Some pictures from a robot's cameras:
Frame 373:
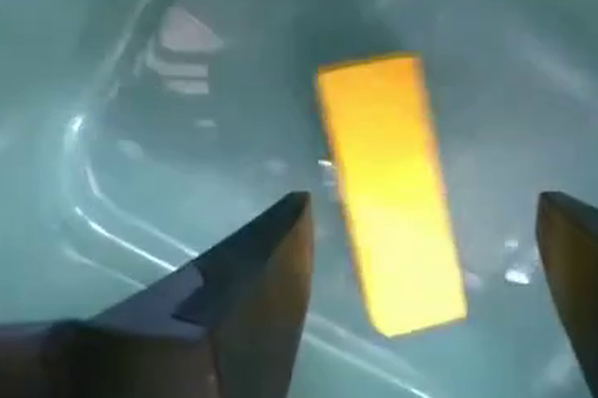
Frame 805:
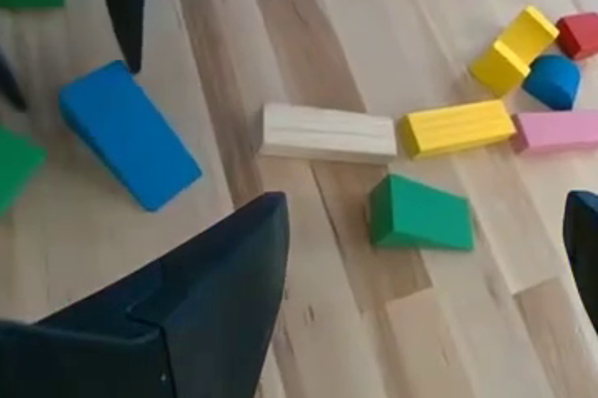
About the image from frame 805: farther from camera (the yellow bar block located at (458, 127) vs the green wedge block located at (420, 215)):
yellow bar block
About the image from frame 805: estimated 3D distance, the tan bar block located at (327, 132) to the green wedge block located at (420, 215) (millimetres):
64
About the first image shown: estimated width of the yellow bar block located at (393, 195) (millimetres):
27
